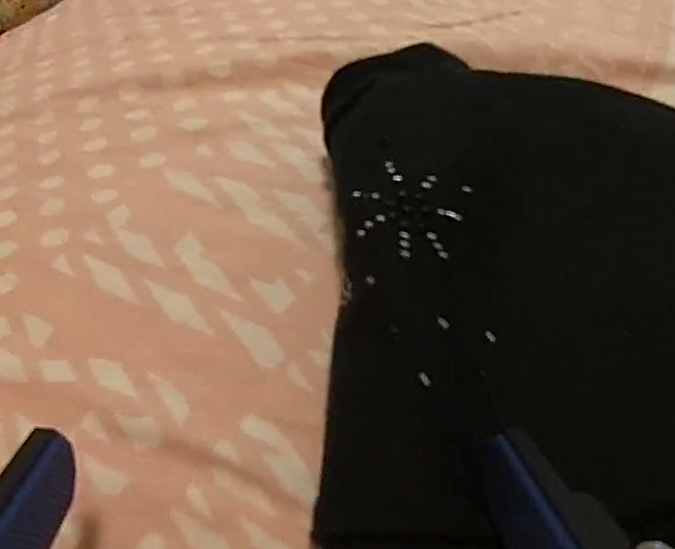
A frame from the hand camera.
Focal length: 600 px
How far into the scene is the spot at [322, 157], counting from the camera?
19.6 cm.
Please report the distance between the lens and the spot at [368, 279].
13.8 cm.
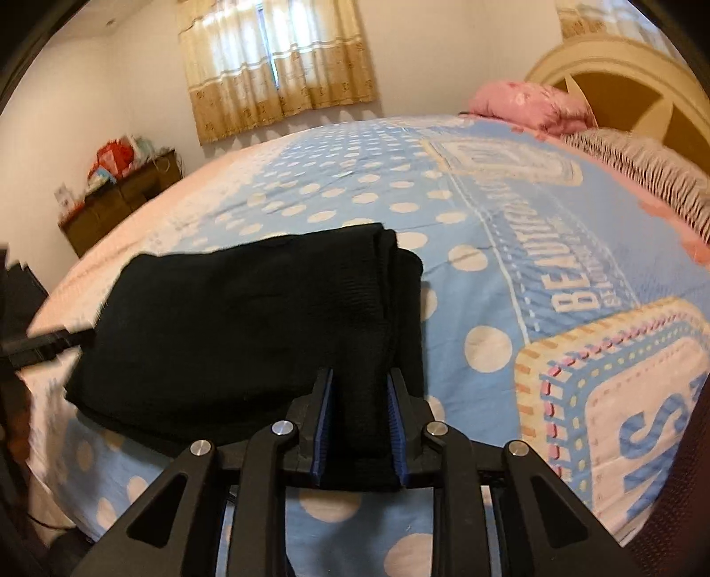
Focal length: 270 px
How far into the scene is the spot at [458, 324], counting from the camera?
15.1 cm.
Please report the distance between the lens and the spot at [168, 379].
12.3 cm.
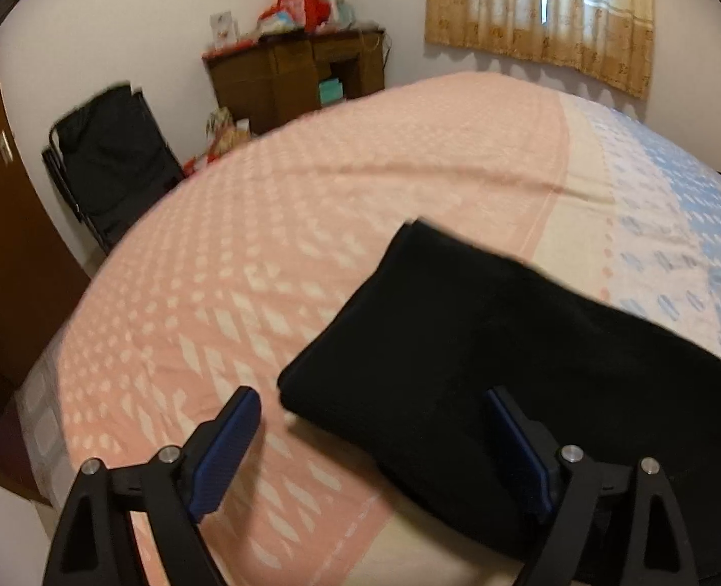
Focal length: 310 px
How far into the scene is the spot at [575, 224], counting from the camera?
23.0 cm.
Please report the distance between the lens and the spot at [292, 229].
21.0 cm.
